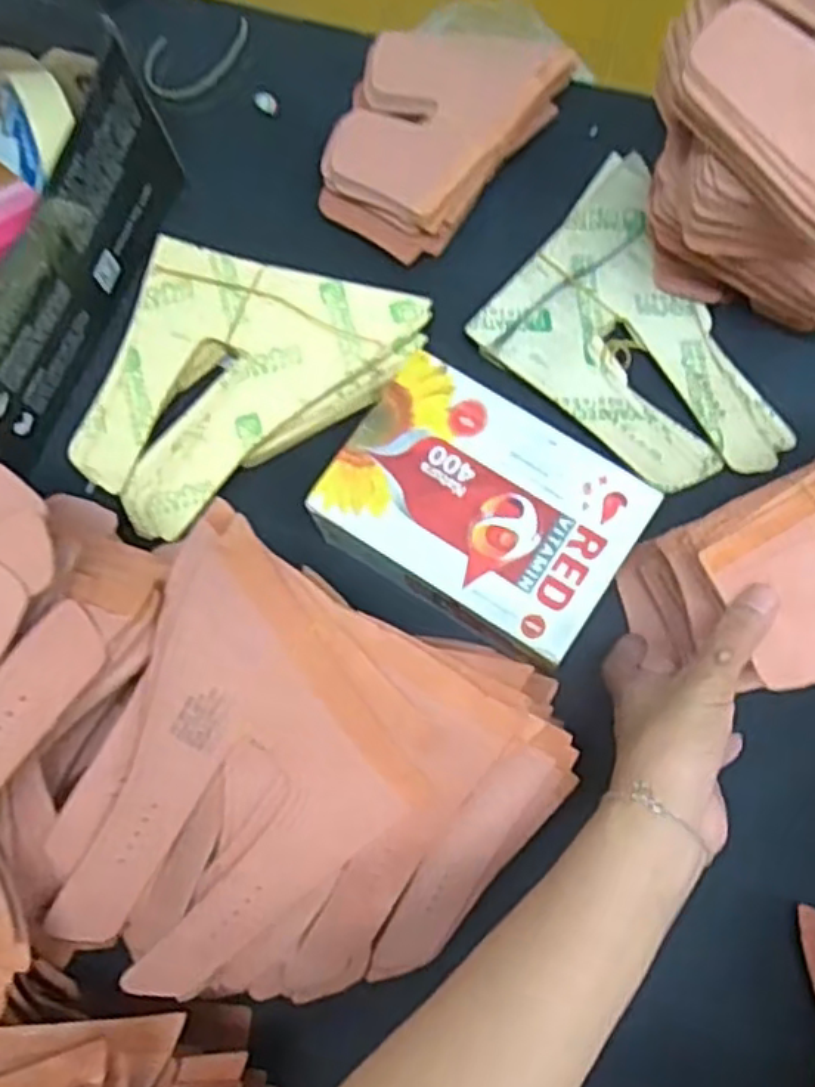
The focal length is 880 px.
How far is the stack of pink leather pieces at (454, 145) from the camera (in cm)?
54.4
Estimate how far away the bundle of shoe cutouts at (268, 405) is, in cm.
52.3
